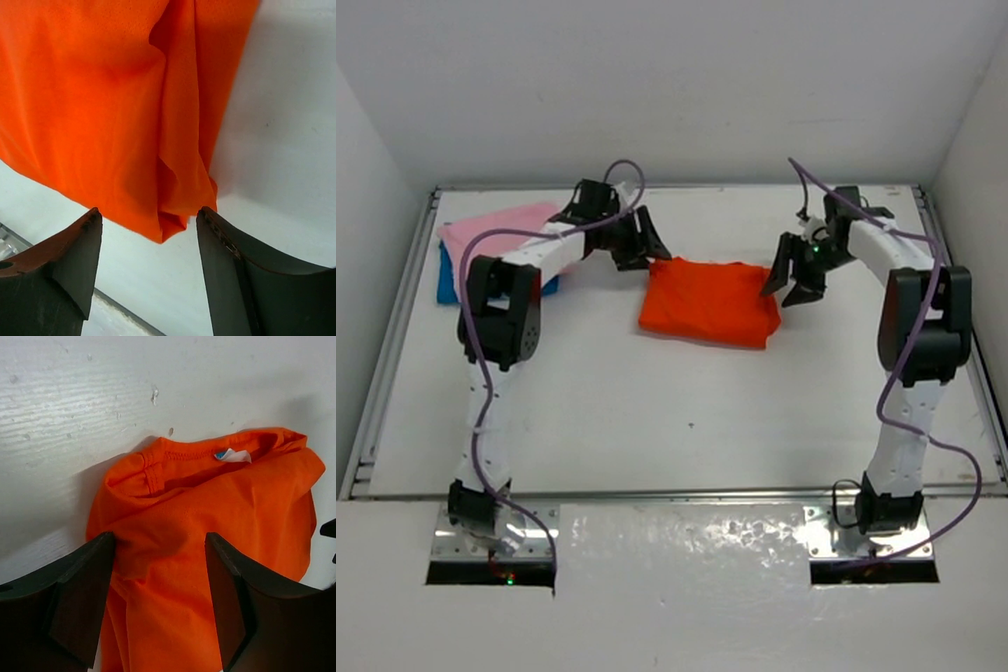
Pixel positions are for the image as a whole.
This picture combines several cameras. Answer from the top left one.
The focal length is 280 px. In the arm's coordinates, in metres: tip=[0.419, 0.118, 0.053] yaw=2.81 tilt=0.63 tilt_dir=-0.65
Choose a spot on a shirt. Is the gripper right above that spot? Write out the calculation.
Shirt: pixel (92, 105)
Spot straight below the gripper: (172, 186)
Error right in the picture ≈ -0.054 m
Error up in the picture ≈ 0.041 m
Picture right, in the arm's axes = (cos(yaw), sin(yaw)) = (cos(2.81), sin(2.81)) = (-0.946, 0.326)
Picture up, in the arm's axes = (-sin(yaw), cos(yaw)) = (-0.326, -0.946)
Move = error right × picture right + error up × picture up = -0.054 × (-0.946, 0.326) + 0.041 × (-0.326, -0.946) = (0.038, -0.056) m
New position = tip + move = (0.419, 0.118) + (0.038, -0.056) = (0.457, 0.062) m
Distance to move = √(0.038² + (-0.056)²) = 0.068 m
Lined up (within 0.02 m)? 0.068 ≥ 0.02, so no
